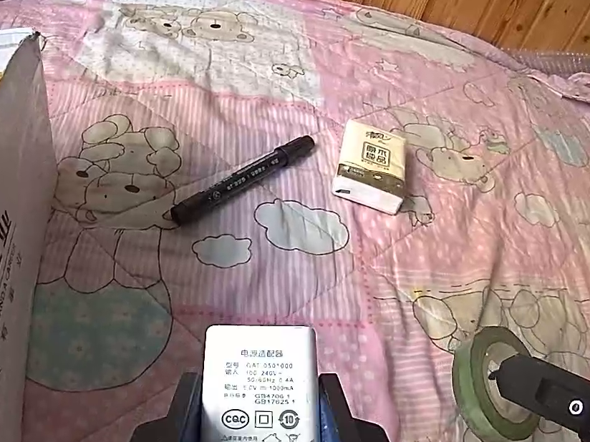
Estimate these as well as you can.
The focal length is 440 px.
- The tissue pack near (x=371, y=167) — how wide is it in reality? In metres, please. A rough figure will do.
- Best guess: 0.05 m.
